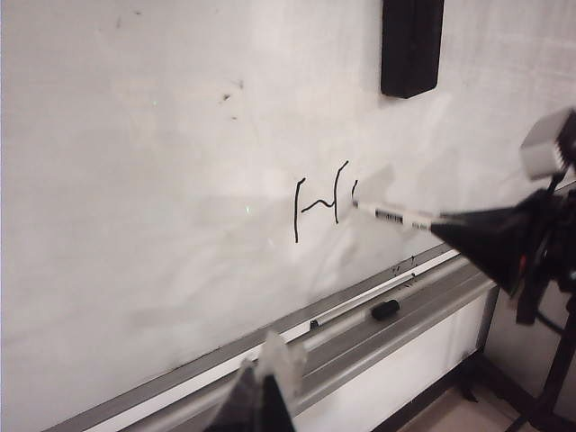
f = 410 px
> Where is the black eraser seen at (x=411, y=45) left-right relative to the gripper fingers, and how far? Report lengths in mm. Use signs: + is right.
108
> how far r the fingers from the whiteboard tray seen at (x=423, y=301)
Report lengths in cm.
34.1
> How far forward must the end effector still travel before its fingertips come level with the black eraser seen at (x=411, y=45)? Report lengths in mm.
224
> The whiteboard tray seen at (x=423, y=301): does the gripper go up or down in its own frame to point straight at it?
down
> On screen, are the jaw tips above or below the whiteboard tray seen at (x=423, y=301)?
below
